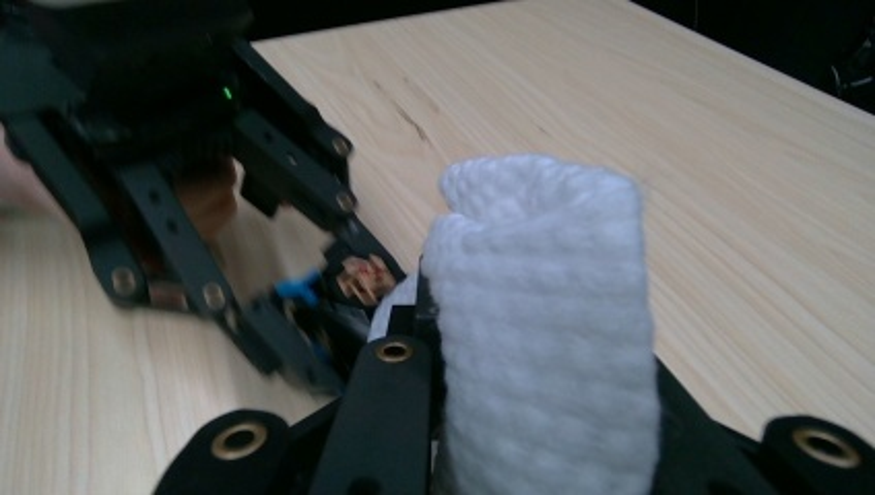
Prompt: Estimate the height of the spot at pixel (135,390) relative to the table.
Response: It's 0.0 cm up.

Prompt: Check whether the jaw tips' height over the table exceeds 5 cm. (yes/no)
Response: Yes

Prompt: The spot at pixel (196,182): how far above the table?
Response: Its height is 6.3 cm.

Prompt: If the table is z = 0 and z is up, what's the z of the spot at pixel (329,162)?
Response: It's 7.5 cm up.

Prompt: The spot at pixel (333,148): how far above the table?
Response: Its height is 7.9 cm.

